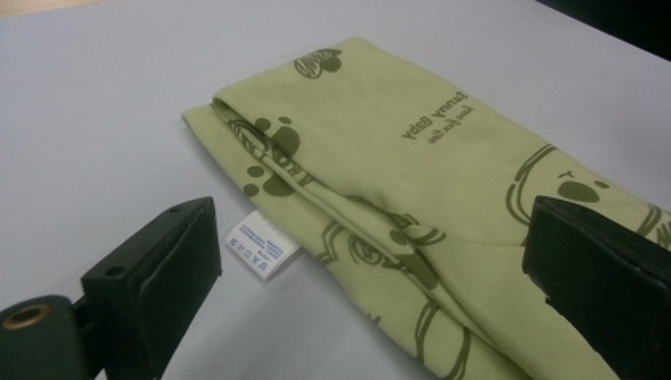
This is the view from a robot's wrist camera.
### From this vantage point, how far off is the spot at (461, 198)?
14.8 cm

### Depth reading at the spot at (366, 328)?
13.1 cm

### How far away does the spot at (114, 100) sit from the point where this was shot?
18.2 cm

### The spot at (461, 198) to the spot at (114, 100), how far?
18.3 cm

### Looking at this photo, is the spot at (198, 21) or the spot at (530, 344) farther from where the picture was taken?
The spot at (198, 21)

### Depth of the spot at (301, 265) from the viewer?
14.3 cm

